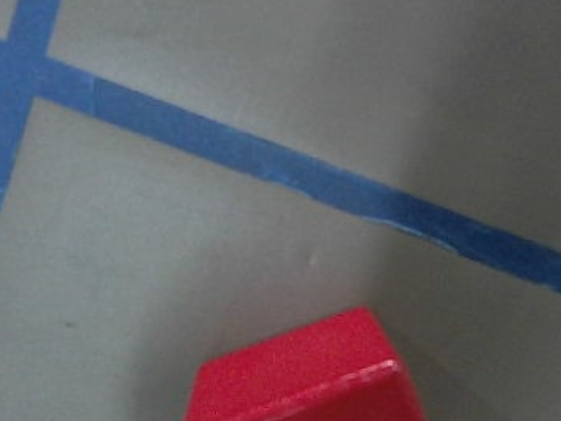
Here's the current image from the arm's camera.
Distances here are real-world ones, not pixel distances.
Point x=323, y=407 lies at a distance from point x=537, y=355 of about 8 cm.
Seen from the camera, point x=161, y=57 lies at a depth of 19 cm.
The distance between the camera and point x=32, y=253 comes out to 19 cm.
The depth of point x=323, y=407 is 15 cm.
Point x=537, y=355 has a depth from the camera of 20 cm.
A straight line from point x=208, y=280 to point x=161, y=57 would be 6 cm long.
The depth of point x=466, y=337 is 19 cm.
The estimated distance from point x=32, y=253 to point x=466, y=337 is 12 cm.
